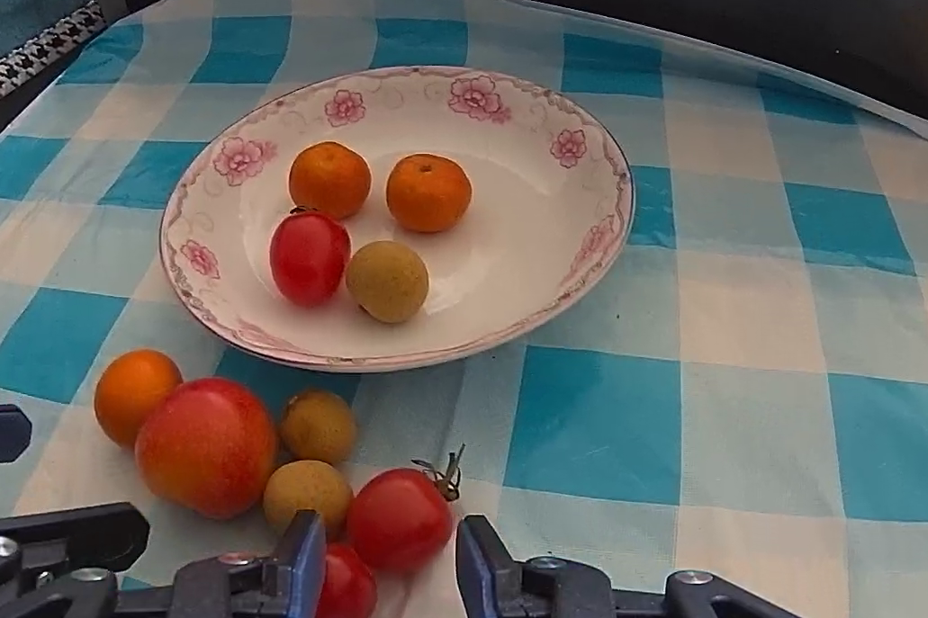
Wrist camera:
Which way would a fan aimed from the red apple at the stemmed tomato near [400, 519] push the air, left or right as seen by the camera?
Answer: Right.
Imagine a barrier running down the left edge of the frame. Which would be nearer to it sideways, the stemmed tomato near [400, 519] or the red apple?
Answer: The red apple.
